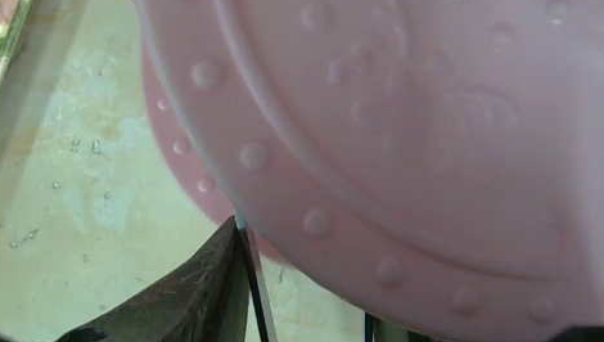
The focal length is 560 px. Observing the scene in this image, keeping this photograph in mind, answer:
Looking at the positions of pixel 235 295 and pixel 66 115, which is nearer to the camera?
pixel 235 295

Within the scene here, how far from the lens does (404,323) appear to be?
7.7cm

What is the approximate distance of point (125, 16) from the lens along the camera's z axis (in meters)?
0.173

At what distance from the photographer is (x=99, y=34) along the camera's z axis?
17.5cm

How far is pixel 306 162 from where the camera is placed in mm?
74

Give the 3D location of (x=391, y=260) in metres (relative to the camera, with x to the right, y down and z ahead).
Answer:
(0.012, 0.012, 0.077)

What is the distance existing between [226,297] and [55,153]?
0.384ft

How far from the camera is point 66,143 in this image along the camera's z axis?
0.183 meters

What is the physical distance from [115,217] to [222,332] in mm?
120

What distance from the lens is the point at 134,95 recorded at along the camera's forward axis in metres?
0.178

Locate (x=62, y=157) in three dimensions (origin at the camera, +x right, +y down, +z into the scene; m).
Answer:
(-0.078, -0.005, 0.184)

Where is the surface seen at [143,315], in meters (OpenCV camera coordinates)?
(-0.024, 0.022, 0.085)

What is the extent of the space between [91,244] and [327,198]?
0.136 m

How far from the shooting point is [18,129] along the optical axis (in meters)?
0.183

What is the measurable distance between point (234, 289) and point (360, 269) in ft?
0.090

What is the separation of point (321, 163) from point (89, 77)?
0.128 metres

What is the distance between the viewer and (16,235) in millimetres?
191

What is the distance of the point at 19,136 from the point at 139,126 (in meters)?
0.040

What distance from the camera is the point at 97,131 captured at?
0.181 metres
